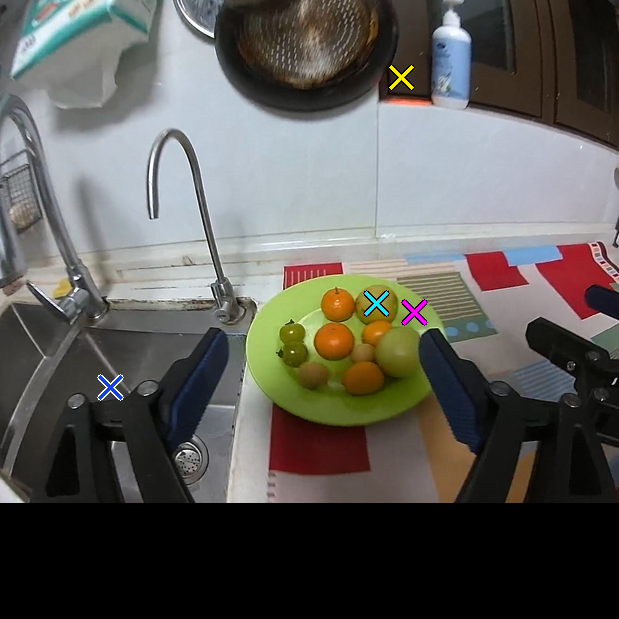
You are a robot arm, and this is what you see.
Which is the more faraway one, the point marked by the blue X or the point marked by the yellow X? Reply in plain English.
The point marked by the yellow X is deeper.
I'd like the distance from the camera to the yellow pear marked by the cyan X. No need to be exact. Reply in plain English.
It's 298 mm away.
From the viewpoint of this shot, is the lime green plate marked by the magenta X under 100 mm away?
No.
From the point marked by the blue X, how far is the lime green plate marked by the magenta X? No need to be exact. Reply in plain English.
Best guess: 415 mm.
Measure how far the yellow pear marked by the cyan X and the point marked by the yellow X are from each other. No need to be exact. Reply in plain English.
Looks like 347 mm.
